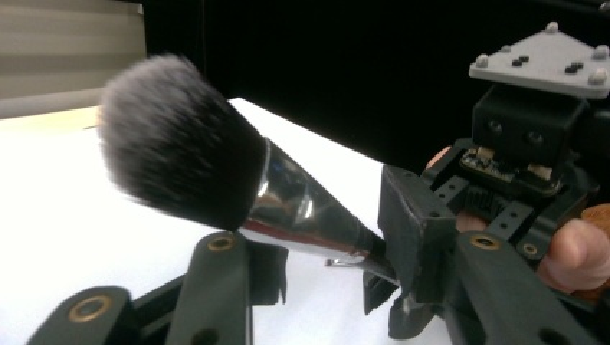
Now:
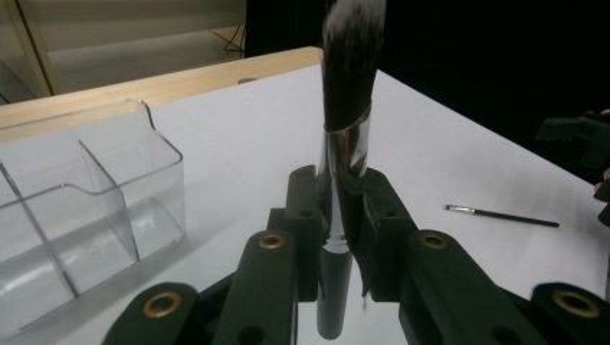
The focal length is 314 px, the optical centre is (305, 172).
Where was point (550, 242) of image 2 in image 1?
hidden
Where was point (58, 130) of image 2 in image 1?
out of view
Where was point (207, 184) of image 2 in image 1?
out of view
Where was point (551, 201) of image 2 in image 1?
hidden
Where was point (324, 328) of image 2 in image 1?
out of view
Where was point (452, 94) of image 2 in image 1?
[361, 135]
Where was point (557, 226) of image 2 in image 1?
hidden
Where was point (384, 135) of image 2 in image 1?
hidden
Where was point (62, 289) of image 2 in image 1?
out of view
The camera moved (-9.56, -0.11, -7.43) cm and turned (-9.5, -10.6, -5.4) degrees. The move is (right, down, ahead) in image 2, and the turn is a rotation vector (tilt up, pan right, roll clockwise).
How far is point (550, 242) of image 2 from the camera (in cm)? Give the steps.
Match in image 1: hidden, so can't triangulate
Depth ≈ 35.7 cm
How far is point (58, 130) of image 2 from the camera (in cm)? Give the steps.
Match in image 1: out of view, so can't triangulate
Depth ≈ 19.3 cm
